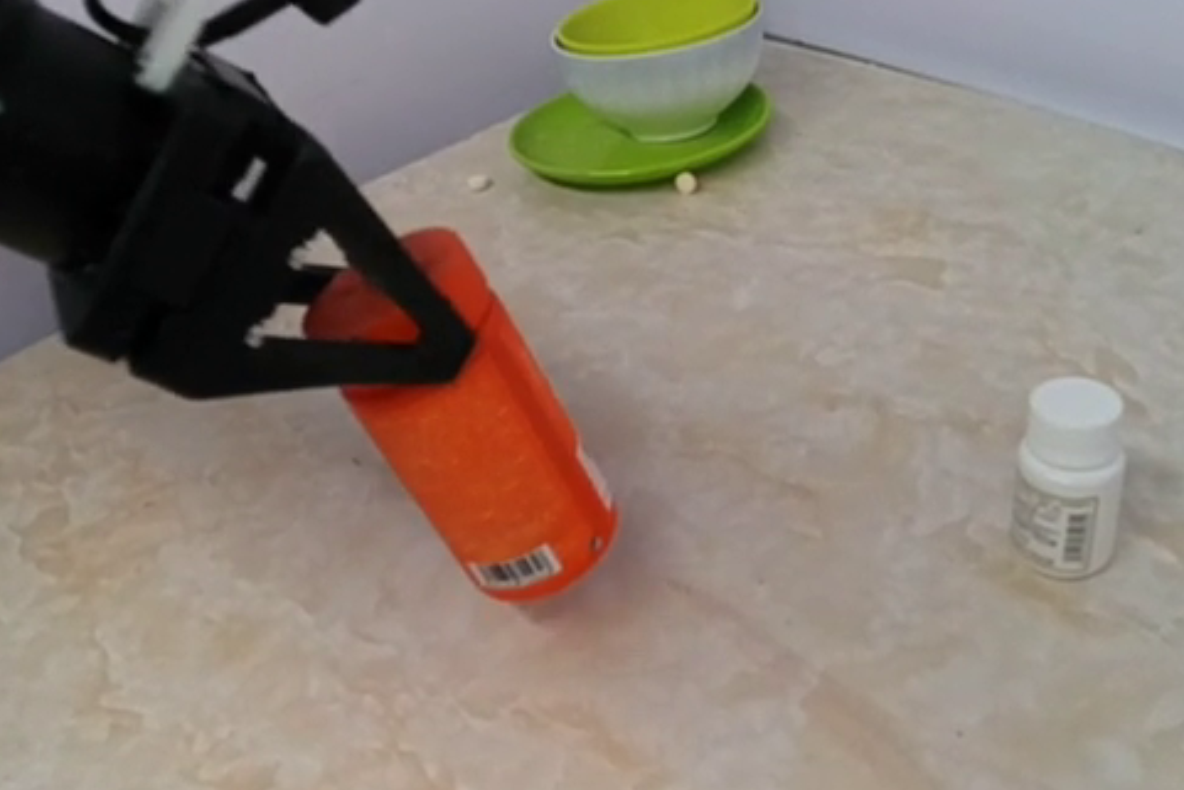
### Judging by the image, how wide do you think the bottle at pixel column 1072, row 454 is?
1.3 in

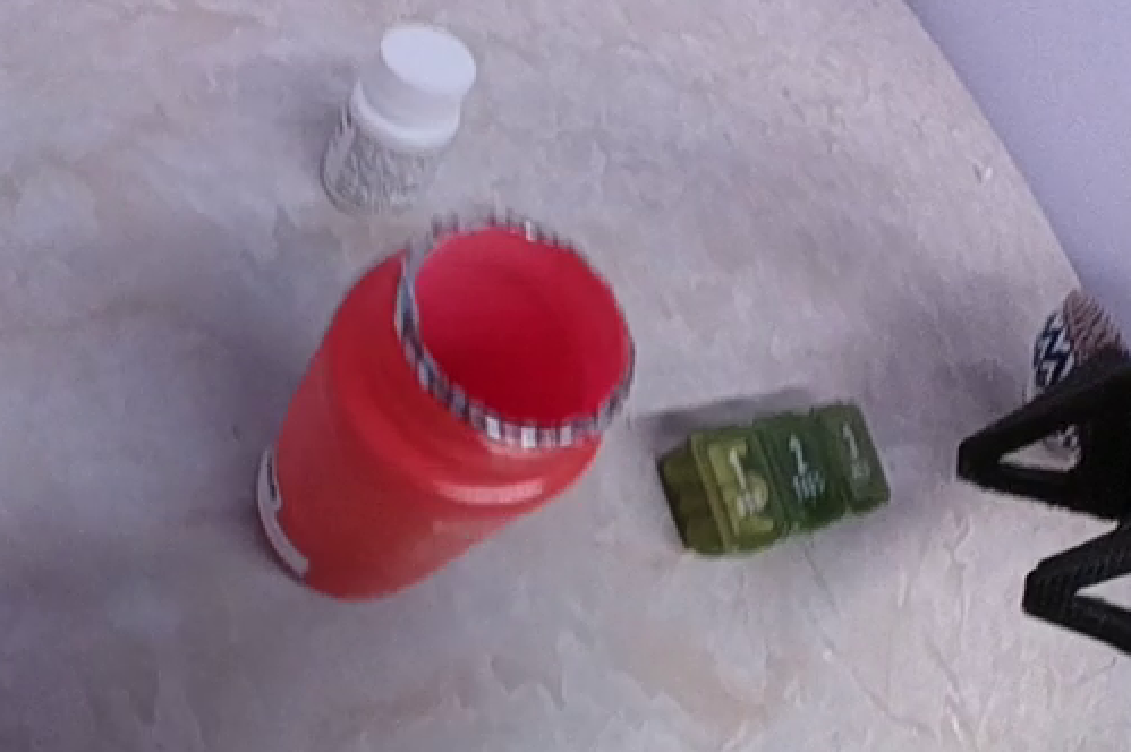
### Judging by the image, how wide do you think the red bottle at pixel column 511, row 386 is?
1.8 in

